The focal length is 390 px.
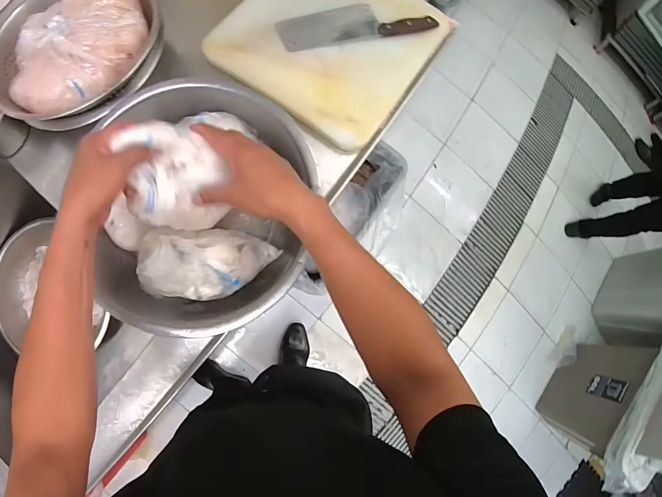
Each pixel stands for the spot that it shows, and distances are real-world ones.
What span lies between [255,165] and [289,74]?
27.5cm

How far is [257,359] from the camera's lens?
1.38m

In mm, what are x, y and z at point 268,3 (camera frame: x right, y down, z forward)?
(-88, -462, 618)

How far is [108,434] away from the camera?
1.694 feet

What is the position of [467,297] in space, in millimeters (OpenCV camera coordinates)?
(591, 198, 1565)

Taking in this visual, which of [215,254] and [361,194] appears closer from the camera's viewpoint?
[215,254]

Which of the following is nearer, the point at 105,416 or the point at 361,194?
the point at 105,416

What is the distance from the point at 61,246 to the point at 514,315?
1677 millimetres

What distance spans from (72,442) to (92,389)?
62 millimetres

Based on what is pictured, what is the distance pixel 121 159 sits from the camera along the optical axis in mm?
333

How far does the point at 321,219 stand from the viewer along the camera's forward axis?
406 mm

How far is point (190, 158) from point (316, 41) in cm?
37.0

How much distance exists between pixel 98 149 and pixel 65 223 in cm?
8.5

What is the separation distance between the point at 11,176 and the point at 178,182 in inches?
23.90

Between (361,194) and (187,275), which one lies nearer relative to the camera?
(187,275)

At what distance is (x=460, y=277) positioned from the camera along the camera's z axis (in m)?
1.55

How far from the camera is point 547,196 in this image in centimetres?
164.3

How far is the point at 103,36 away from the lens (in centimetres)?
45.6

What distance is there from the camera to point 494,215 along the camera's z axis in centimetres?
160.4

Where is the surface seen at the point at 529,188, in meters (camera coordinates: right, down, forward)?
(0.987, -0.281, 1.683)

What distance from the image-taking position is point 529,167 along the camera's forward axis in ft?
5.60
